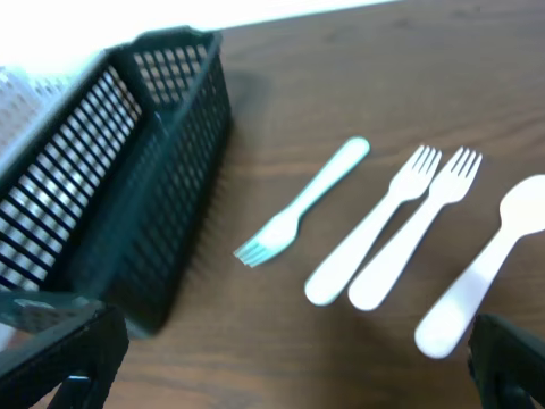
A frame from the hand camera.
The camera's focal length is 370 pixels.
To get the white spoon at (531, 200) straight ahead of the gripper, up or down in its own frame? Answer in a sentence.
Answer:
In the tool frame, the vertical direction toward the white spoon at (531, 200) is down.
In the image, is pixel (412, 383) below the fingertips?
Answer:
Yes.
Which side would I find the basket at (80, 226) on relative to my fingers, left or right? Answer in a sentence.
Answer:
Measured against the claw, the basket at (80, 226) lies left.
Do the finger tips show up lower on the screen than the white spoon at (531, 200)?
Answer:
Yes.
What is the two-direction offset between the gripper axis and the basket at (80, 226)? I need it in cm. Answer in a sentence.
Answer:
The in-plane displacement from the gripper axis to the basket at (80, 226) amounts to 18.5 cm left and 7.7 cm down.
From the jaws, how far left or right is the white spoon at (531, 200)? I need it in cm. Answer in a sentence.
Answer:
Measured sideways from the fingers, the position of the white spoon is 17.1 cm right.
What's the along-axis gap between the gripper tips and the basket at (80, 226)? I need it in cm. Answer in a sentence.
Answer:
The forward distance from the fingertips along the gripper's pointing direction to the basket at (80, 226) is 20.3 cm.
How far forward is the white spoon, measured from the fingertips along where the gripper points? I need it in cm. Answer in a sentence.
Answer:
Depth-wise, along the approach, the white spoon lies in front of the fingers by 17.3 cm.
